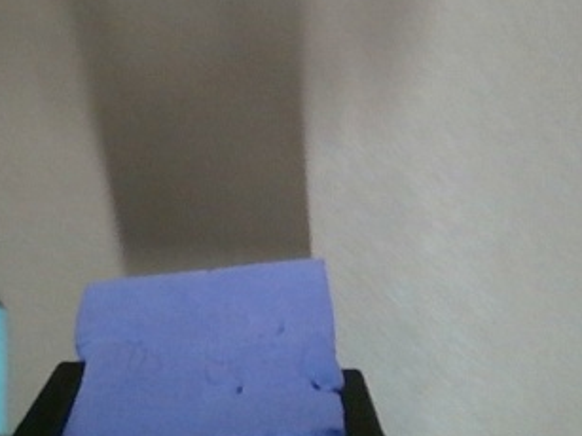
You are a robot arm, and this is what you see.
Are the camera and pixel column 262, row 277 separated by more than 40cm? No
Are the camera and pixel column 181, row 110 separated by more than 39cm? No
Are the camera and pixel column 146, row 196 separated by more than 40cm? No
Are the camera and pixel column 296, row 213 separated by more than 10cm? Yes
Are the camera and pixel column 232, row 42 separated by more than 9cm? Yes
Are the camera and pixel column 321, row 175 separated by more than 40cm? No
